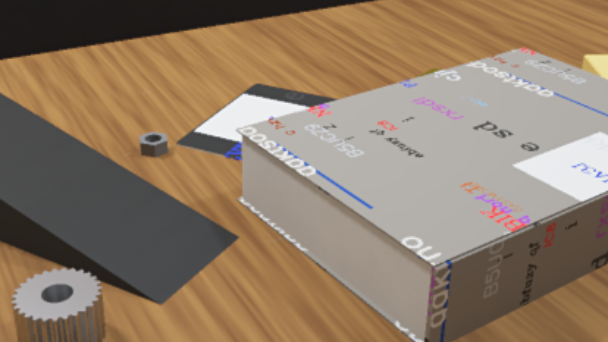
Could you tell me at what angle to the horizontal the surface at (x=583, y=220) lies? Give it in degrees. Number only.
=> 90
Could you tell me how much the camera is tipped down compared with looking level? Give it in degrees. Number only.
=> 29
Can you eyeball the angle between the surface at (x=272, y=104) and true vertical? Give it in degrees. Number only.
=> 90
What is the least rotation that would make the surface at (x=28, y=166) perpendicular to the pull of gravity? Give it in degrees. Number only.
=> 15
